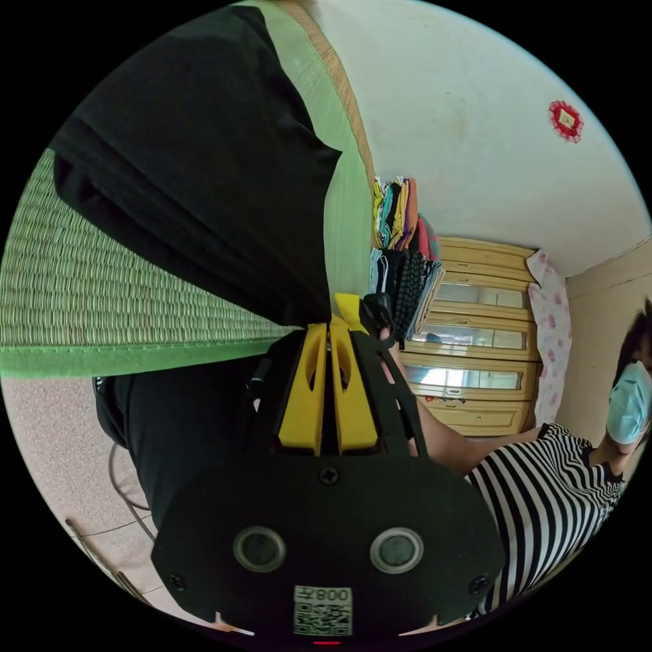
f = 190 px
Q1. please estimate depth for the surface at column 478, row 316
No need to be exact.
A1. Roughly 1.05 m from the viewpoint.

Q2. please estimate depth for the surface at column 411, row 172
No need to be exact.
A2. Roughly 0.62 m from the viewpoint.

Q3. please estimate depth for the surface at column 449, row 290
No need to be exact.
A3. Roughly 1.11 m from the viewpoint.

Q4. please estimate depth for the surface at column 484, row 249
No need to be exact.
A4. Roughly 1.00 m from the viewpoint.

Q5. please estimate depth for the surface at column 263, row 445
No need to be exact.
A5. Roughly 0.06 m from the viewpoint.

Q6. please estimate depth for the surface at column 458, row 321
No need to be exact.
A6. Roughly 1.10 m from the viewpoint.

